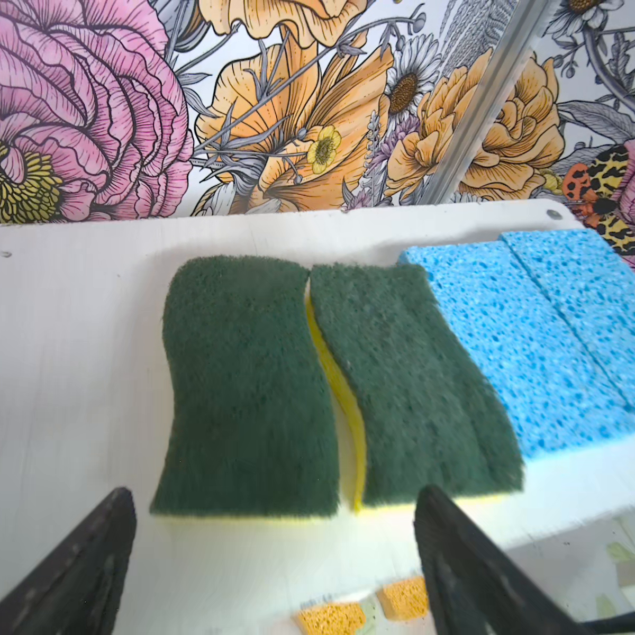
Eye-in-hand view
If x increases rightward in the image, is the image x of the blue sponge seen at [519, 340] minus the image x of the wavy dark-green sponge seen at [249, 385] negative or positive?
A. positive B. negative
A

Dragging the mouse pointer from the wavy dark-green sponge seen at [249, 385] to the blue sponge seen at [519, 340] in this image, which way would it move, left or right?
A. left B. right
B

